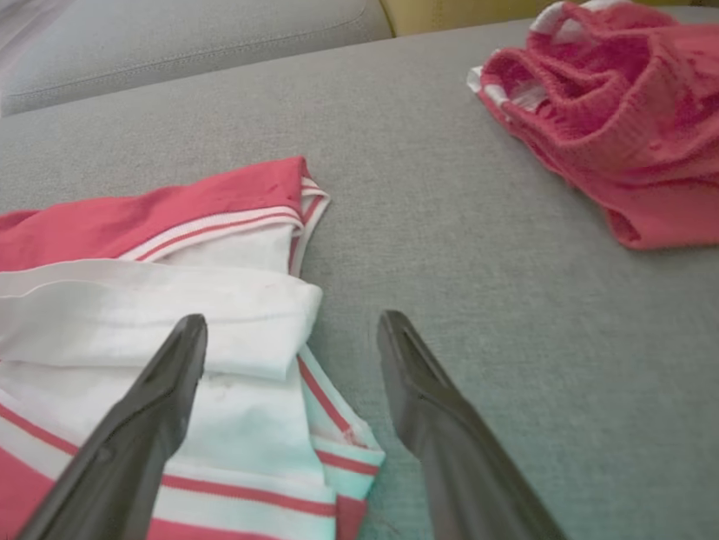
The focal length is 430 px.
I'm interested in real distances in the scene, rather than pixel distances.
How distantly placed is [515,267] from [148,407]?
16.0cm

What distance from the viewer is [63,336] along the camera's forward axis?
0.508 ft

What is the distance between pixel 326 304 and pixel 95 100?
33.0 centimetres

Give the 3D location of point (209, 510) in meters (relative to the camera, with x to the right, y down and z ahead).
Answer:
(-0.047, 0.076, 0.125)

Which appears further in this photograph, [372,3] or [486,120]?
[372,3]

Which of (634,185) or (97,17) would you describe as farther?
(97,17)

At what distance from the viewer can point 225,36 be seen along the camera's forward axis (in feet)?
1.73

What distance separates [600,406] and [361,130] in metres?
0.19

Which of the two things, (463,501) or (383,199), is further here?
(383,199)

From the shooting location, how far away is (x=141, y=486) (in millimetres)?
63

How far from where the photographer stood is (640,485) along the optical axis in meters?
0.14

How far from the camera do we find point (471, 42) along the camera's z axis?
353mm

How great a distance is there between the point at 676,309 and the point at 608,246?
35mm

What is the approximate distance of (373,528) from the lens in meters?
0.14

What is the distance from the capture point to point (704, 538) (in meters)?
0.13

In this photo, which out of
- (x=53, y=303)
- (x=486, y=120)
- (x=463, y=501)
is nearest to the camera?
(x=463, y=501)

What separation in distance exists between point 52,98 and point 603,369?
66.1 centimetres

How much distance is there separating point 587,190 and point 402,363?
14.8cm

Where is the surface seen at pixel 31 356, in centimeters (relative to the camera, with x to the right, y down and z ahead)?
(-13.2, 3.5, 15.2)

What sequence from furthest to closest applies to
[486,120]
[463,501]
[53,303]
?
[486,120]
[53,303]
[463,501]

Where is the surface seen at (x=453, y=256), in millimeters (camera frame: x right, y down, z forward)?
(40, -5, 196)

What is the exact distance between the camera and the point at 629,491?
0.461 feet

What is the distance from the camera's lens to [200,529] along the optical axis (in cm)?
12.2
